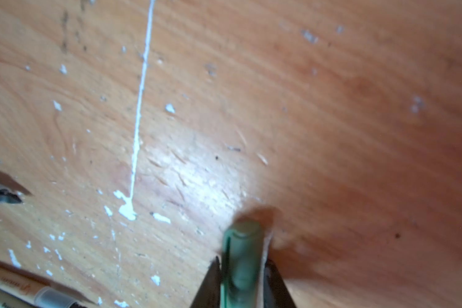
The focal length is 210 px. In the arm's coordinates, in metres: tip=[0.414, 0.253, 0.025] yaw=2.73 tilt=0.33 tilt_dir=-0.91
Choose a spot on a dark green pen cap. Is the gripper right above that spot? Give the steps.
Dark green pen cap: pixel (243, 236)
Spot straight below the gripper: (239, 272)
Gap right in the picture ≈ 0.003 m
Gap up in the picture ≈ 0.021 m
Picture right, in the arm's axes = (cos(yaw), sin(yaw)) = (cos(2.73), sin(2.73)) = (-0.916, 0.400)
Picture up, in the arm's axes = (-sin(yaw), cos(yaw)) = (-0.400, -0.916)
Move = gap right × picture right + gap up × picture up = 0.003 × (-0.916, 0.400) + 0.021 × (-0.400, -0.916) = (-0.011, -0.018) m
Goal = tip + move = (0.414, 0.253) + (-0.011, -0.018) = (0.403, 0.235) m
Length of the move = √((-0.011)² + (-0.018)²) = 0.021 m
Lined up (within 0.02 m)? 0.021 ≥ 0.02, so no
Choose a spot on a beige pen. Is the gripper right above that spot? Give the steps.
Beige pen: pixel (29, 290)
Spot straight below the gripper: (239, 272)
Gap right in the picture ≈ -0.163 m
Gap up in the picture ≈ -0.061 m
Picture right, in the arm's axes = (cos(yaw), sin(yaw)) = (cos(2.73), sin(2.73)) = (-0.916, 0.400)
Picture up, in the arm's axes = (-sin(yaw), cos(yaw)) = (-0.400, -0.916)
Move = gap right × picture right + gap up × picture up = -0.163 × (-0.916, 0.400) + (-0.061) × (-0.400, -0.916) = (0.174, -0.009) m
Goal = tip + move = (0.414, 0.253) + (0.174, -0.009) = (0.588, 0.244) m
Length of the move = √(0.174² + (-0.009)²) = 0.174 m
Lined up (within 0.02 m)? 0.174 ≥ 0.02, so no
